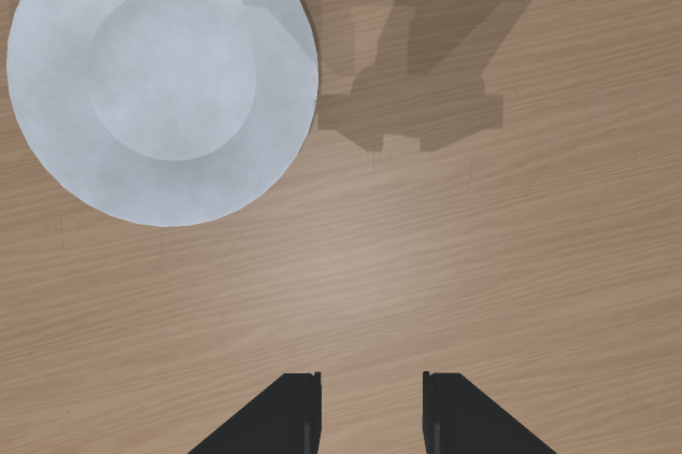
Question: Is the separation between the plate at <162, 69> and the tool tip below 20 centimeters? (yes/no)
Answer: No

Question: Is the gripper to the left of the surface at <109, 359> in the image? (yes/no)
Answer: No

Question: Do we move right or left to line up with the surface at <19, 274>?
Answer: Left

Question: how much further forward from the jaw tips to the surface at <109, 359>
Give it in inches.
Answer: About 10.5 inches

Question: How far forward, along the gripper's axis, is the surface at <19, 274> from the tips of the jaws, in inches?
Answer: About 10.4 inches

